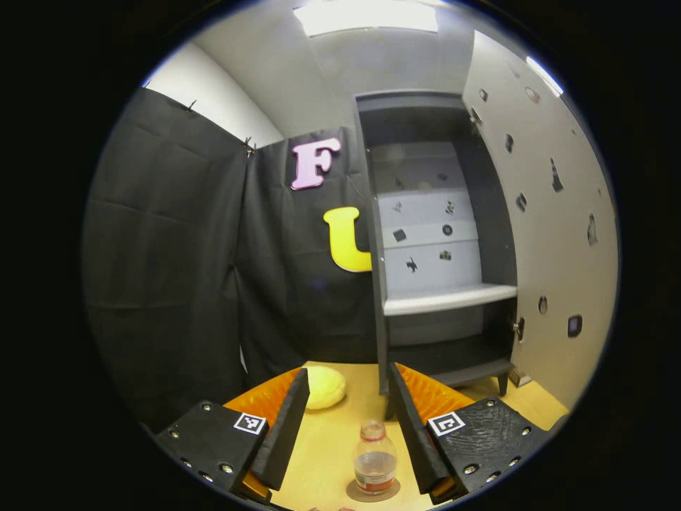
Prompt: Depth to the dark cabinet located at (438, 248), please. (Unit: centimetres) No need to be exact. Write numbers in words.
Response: sixty-nine centimetres

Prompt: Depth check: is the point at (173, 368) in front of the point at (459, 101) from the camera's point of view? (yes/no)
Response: no

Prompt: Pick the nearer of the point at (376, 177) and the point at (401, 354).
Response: the point at (401, 354)

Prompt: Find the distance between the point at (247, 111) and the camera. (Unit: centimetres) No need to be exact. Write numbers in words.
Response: one hundred ninety-two centimetres

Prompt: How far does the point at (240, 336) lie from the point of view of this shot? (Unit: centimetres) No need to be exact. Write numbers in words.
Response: one hundred one centimetres

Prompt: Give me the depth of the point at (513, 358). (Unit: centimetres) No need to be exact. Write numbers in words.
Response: thirty-six centimetres

